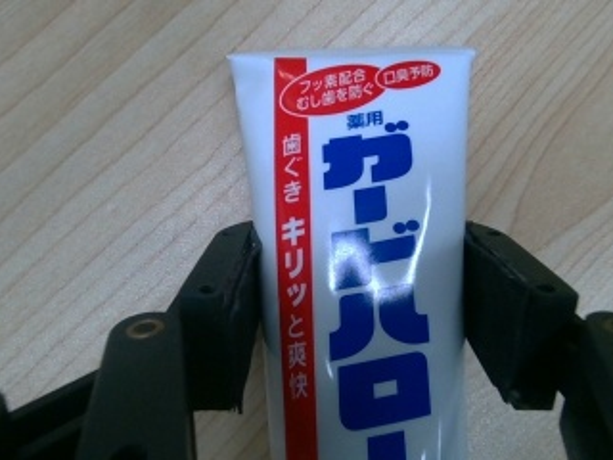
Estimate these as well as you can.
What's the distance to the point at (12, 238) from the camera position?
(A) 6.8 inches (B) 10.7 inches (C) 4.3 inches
C
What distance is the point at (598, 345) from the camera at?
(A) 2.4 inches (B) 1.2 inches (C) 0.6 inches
A
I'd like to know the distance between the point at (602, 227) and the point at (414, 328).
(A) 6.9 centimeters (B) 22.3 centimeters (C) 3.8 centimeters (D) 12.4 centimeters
A
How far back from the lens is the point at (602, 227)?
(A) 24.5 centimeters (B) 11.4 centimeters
B
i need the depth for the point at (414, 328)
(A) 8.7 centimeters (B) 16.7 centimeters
A
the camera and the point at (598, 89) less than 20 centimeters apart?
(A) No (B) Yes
B
